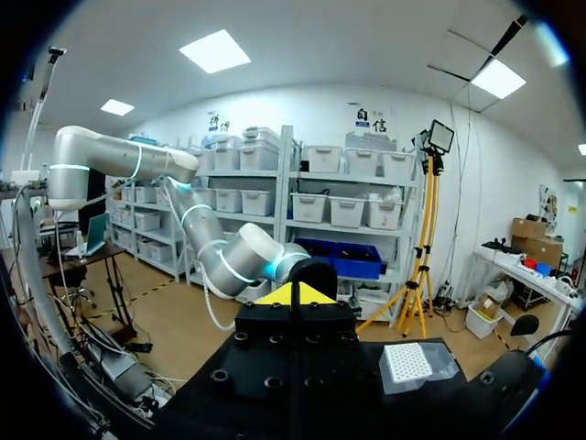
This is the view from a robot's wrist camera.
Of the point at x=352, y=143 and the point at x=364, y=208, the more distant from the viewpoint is the point at x=352, y=143.
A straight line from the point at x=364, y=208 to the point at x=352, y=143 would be 2.8 feet long.
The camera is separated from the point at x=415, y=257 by 4.6 feet.
